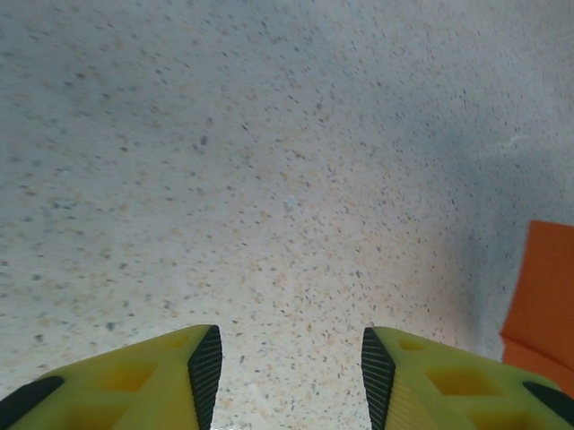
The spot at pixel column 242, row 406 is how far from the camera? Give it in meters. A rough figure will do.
Depth: 0.20m.

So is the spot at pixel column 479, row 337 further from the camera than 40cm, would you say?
No

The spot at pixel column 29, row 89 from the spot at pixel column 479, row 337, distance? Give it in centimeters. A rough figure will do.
About 37cm apart.

